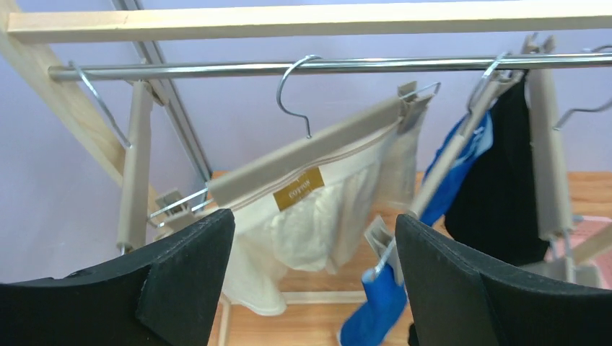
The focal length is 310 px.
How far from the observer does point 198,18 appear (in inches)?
7.04

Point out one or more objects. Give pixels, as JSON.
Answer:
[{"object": "tilted hanger", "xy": [302, 155]}]

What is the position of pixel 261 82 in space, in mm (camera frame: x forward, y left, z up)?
(636, 102, 192)

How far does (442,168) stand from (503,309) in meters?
0.212

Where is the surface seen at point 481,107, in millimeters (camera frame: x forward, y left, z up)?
(289, -158, 64)

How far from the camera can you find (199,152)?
2.587 feet

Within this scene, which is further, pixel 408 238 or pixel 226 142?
pixel 226 142

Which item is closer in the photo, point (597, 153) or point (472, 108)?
point (472, 108)

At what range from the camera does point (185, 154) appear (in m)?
0.755

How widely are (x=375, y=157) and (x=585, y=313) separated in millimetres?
277

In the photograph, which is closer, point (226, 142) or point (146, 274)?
point (146, 274)

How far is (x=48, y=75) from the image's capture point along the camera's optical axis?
7.91 inches

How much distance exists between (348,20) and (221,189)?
6.74 inches

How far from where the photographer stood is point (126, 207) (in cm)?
23.2

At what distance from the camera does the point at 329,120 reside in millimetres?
713

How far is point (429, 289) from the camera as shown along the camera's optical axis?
10.2 centimetres

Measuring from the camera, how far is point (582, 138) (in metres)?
0.746

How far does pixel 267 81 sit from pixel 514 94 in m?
0.436
